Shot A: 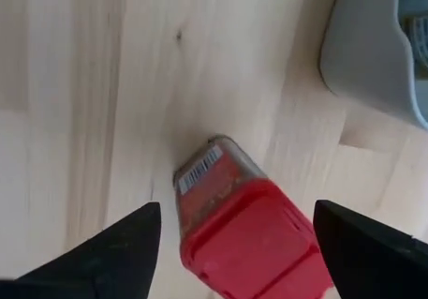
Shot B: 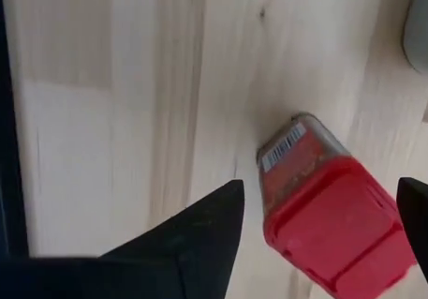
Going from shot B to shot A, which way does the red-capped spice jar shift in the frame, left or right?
Left.

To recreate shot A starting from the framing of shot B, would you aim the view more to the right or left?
Right.

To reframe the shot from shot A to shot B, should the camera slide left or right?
Left.

